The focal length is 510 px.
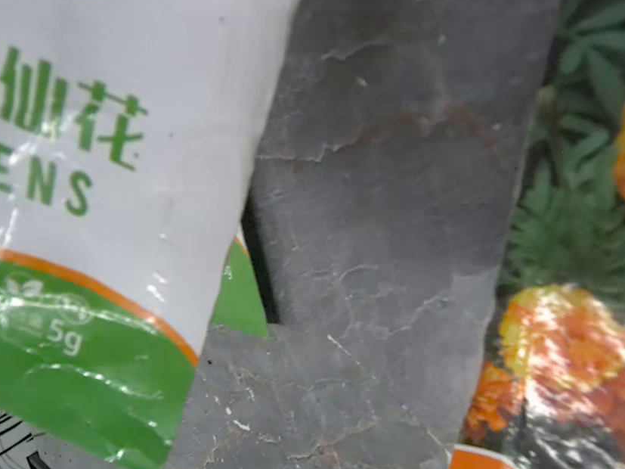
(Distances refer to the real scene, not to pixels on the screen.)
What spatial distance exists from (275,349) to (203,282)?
0.092m

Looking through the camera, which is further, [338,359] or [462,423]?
[338,359]

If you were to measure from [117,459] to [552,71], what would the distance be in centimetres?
11.7

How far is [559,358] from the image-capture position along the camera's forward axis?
9.7 cm

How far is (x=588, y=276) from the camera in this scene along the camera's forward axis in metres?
0.088

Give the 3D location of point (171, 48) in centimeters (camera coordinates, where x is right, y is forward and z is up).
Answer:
(-2.3, 9.5, 2.9)

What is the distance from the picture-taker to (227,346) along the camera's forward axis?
222mm

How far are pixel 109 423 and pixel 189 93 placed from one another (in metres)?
0.068

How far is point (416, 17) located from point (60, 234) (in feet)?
0.274

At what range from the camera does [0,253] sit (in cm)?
11.3

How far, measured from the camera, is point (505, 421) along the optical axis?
111 millimetres

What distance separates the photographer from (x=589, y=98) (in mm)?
83

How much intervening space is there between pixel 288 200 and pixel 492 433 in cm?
8.9

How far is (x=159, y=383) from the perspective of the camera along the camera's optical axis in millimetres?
114

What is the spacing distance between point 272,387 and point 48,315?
4.06 inches

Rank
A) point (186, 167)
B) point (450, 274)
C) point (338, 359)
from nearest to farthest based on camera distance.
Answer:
point (186, 167) → point (450, 274) → point (338, 359)

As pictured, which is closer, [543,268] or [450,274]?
[543,268]

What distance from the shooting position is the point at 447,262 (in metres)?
0.120

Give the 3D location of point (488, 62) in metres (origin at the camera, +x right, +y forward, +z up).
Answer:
(0.036, 0.101, 0.033)

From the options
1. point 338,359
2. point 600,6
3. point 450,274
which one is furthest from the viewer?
point 338,359

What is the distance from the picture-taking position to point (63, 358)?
11.7 cm

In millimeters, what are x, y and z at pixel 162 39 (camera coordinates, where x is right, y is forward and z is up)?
(-24, 95, 30)
